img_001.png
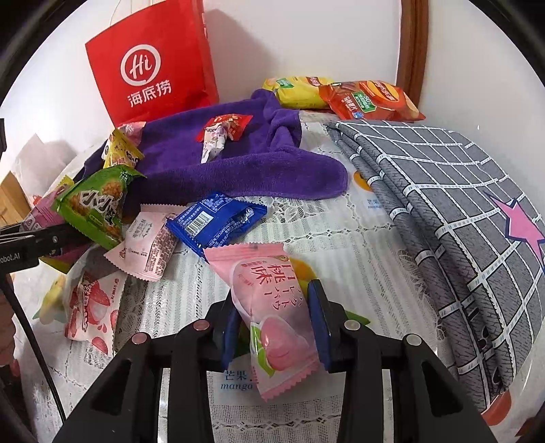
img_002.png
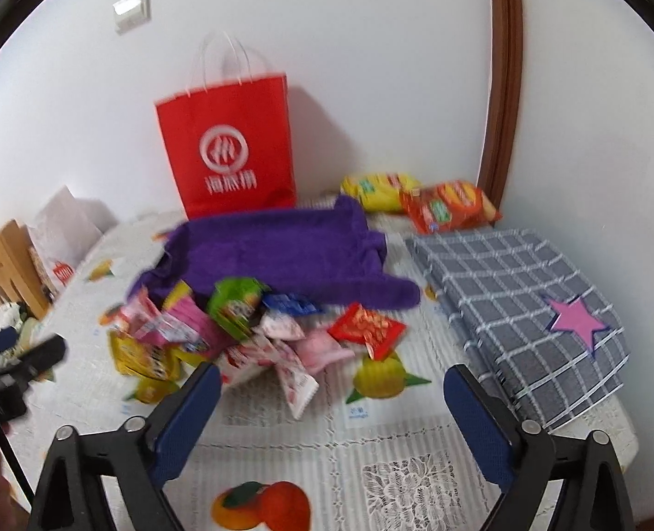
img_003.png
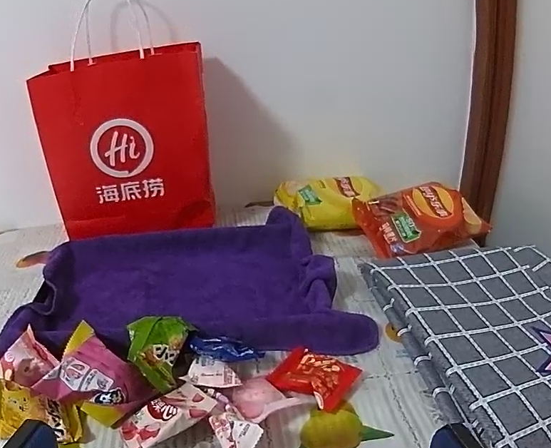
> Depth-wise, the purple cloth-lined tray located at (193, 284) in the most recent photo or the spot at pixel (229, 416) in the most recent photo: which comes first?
spot at pixel (229, 416) in the most recent photo
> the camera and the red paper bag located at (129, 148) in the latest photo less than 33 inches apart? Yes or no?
Yes
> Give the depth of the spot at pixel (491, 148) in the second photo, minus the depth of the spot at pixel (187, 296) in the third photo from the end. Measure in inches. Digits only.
17.4
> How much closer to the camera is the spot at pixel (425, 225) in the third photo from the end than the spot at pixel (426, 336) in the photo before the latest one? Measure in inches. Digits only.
7.0
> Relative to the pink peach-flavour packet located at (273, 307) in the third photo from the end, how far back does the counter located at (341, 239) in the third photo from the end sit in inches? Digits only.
1.9
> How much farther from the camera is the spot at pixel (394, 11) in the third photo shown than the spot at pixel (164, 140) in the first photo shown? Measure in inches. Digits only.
13.6
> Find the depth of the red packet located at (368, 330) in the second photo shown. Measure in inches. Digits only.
11.4
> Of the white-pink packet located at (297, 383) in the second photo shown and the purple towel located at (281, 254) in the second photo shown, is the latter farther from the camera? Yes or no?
Yes
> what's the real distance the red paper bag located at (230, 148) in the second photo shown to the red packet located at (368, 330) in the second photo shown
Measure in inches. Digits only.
14.9
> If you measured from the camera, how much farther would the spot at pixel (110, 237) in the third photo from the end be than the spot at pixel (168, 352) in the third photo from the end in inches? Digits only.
2.5
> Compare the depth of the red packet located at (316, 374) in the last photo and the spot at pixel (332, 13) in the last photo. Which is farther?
spot at pixel (332, 13) in the last photo
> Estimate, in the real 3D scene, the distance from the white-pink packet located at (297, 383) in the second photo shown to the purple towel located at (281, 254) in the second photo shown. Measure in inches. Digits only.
9.8
